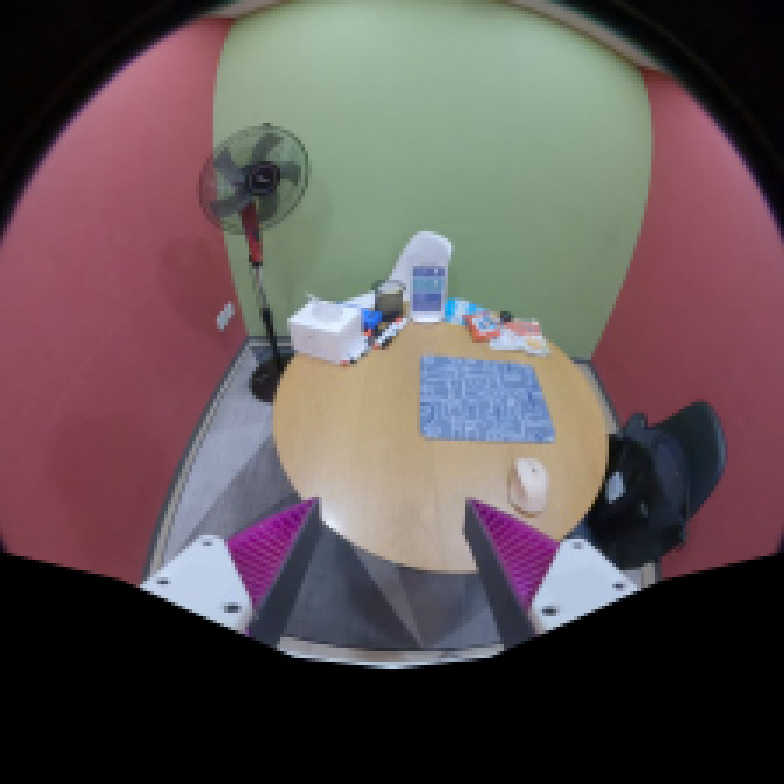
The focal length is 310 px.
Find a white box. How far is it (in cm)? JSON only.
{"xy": [323, 330], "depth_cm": 67.6}
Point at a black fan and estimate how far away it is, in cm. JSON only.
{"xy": [253, 176], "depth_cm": 76.6}
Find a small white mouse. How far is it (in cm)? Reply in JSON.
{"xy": [530, 484], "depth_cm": 47.1}
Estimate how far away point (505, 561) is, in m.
0.095
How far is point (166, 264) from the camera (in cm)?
97.5
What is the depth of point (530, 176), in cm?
110.5
